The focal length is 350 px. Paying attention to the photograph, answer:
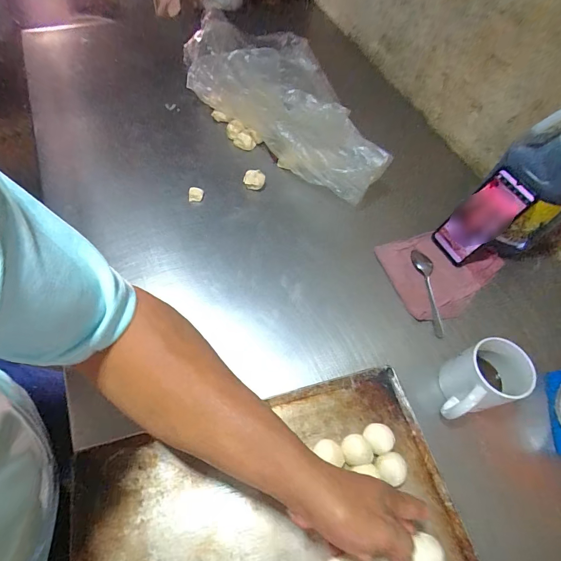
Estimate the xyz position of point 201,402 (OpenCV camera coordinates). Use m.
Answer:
(-0.066, 0.102, 0.295)

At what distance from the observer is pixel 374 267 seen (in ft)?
2.059

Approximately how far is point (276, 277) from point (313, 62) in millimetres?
663

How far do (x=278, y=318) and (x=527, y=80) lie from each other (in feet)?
2.055

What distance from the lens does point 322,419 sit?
493 millimetres

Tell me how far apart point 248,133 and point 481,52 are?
493 mm

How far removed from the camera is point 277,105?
68.7 centimetres

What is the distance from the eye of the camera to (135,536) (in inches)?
16.16

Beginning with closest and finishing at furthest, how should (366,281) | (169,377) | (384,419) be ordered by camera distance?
(169,377)
(384,419)
(366,281)

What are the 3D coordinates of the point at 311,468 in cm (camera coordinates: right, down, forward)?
(2.6, 15.7, 29.3)

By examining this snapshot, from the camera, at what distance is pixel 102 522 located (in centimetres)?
41.3

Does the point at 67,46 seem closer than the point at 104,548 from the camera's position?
No

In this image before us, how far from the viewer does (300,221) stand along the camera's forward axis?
66.3 centimetres

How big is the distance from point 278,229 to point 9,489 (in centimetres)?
50.4

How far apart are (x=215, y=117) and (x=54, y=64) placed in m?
0.542

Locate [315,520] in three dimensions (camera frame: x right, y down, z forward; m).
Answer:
(0.029, 0.198, 0.288)

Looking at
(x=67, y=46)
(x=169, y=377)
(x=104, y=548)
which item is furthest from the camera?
(x=67, y=46)

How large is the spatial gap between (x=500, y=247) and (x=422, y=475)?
436 mm

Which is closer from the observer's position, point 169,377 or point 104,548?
point 169,377

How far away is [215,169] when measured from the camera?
0.740 metres

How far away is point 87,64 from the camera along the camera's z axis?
3.040ft

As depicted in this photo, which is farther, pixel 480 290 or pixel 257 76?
pixel 257 76

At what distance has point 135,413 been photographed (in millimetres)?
306
